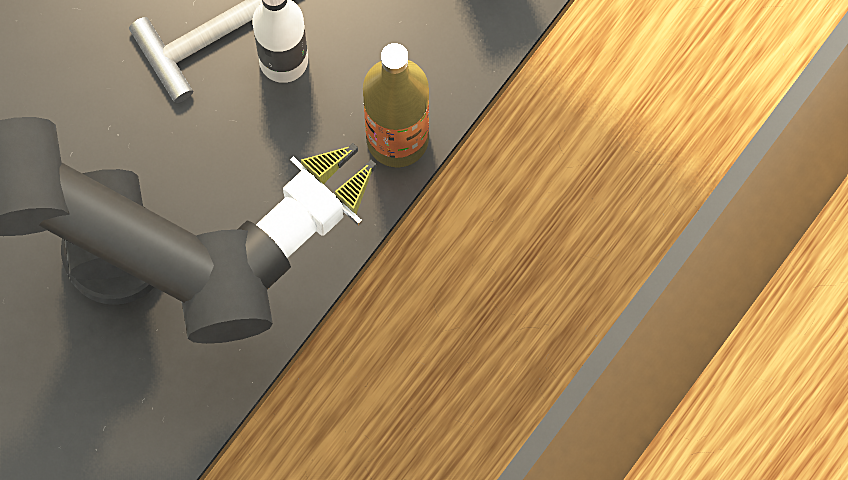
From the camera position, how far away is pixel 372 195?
3.549 meters

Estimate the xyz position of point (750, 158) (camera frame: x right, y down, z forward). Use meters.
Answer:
(0.329, -0.082, 2.971)

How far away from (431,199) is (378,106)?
951mm

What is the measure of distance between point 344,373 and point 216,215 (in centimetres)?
74.9

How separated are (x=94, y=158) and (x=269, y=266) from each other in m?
0.404

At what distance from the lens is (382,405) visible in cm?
423.3

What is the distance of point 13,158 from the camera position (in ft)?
10.275

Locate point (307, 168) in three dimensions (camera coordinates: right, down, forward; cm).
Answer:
(-13.1, -8.0, 331.3)

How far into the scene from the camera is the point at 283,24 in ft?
11.241

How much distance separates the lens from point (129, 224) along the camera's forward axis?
10.463ft

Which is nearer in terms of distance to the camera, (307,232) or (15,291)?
(307,232)

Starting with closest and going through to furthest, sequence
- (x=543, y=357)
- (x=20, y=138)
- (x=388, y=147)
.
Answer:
(x=20, y=138), (x=388, y=147), (x=543, y=357)

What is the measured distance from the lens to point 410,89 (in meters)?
3.350

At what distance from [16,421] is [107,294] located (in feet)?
0.603

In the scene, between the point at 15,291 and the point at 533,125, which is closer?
the point at 15,291

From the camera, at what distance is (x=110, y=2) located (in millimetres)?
3616

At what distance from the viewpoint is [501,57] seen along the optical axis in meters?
3.596

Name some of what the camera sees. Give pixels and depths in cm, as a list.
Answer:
- bottle [396,108]: 336.3 cm
